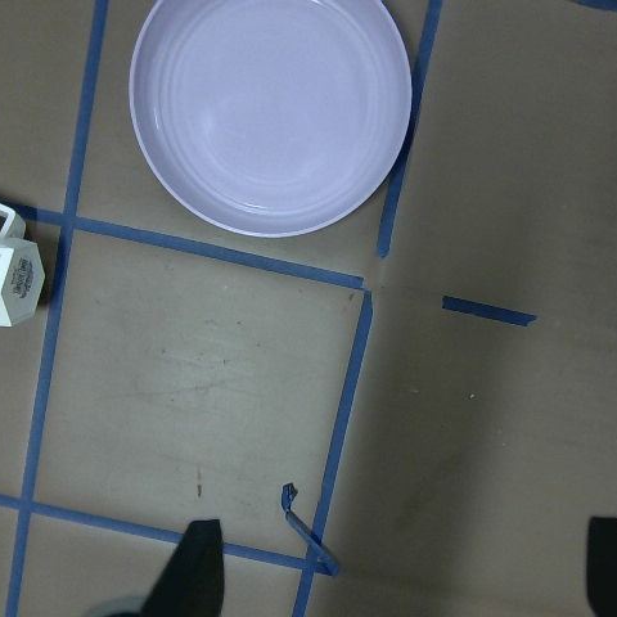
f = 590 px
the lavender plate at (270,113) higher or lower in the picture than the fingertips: higher
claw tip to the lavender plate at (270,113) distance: 35.5 centimetres
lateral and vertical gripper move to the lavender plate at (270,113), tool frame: 8.0 centimetres left; 17.3 centimetres up
